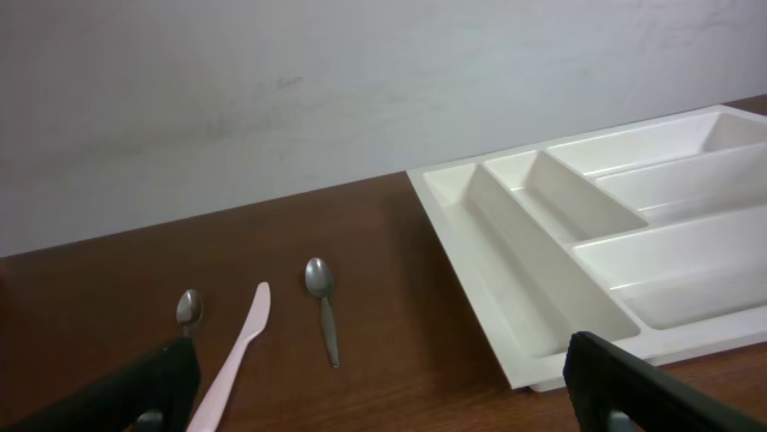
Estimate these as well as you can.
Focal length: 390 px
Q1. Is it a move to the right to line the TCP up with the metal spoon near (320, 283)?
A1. no

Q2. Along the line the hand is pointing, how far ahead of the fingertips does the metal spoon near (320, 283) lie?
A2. The metal spoon near (320, 283) is 9.9 in ahead.

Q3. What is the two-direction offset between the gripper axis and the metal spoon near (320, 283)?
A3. Move the gripper 2.5 in left and 6.3 in down.

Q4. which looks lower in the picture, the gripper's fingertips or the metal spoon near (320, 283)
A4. In the picture, the gripper's fingertips appear lower than the metal spoon near (320, 283).

